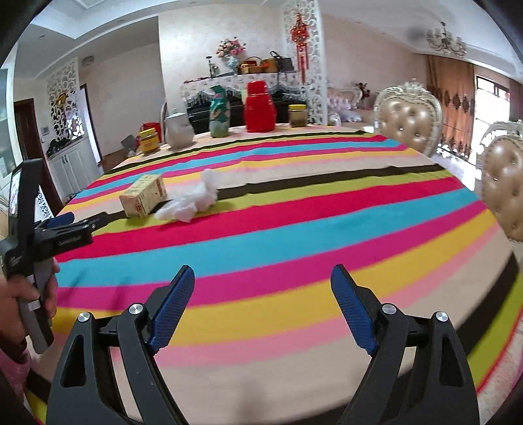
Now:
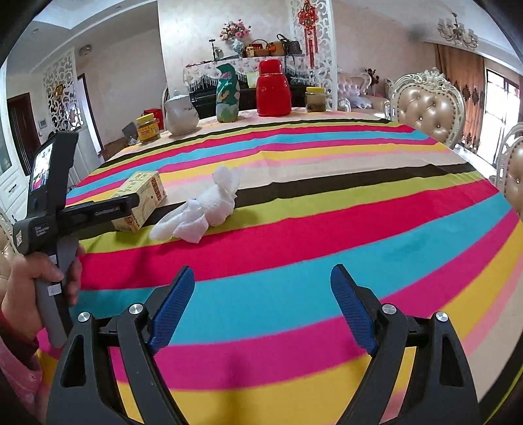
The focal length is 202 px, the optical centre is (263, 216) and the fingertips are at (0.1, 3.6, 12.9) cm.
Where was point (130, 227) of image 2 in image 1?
[139, 214]
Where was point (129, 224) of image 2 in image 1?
[138, 211]
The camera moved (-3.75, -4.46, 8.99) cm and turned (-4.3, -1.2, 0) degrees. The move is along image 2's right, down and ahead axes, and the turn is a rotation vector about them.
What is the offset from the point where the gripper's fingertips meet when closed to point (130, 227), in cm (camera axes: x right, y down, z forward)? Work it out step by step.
In image 1: (139, 214)
Lens distortion: too large to triangulate
Depth ≈ 24.4 cm
Right of the camera ≈ -19.1 cm
Down from the camera ≈ 1.7 cm
Offset = (right, down, depth) - fingertips = (-19.1, 1.7, 24.4) - (0.1, 3.6, 12.9) = (-19.2, -1.9, 11.5) cm
Is that point where the fingertips would close? no
